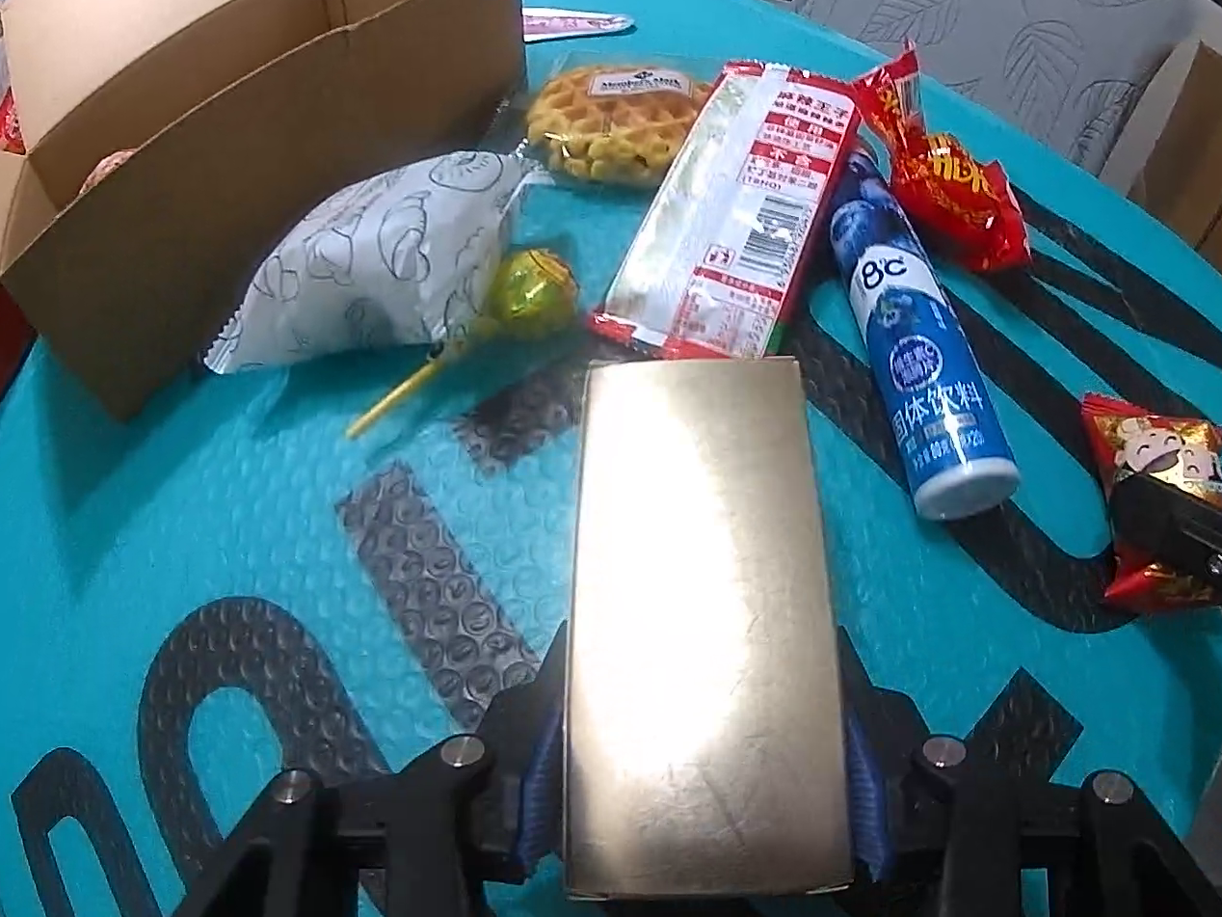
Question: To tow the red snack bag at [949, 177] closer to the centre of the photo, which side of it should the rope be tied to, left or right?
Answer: Left

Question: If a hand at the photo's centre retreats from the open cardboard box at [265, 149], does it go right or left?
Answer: Right

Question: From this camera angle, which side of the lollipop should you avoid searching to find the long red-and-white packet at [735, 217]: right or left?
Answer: Left

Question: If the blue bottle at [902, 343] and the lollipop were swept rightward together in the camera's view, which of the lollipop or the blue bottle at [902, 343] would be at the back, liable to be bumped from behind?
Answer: The lollipop

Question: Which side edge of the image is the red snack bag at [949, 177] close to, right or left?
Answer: Right

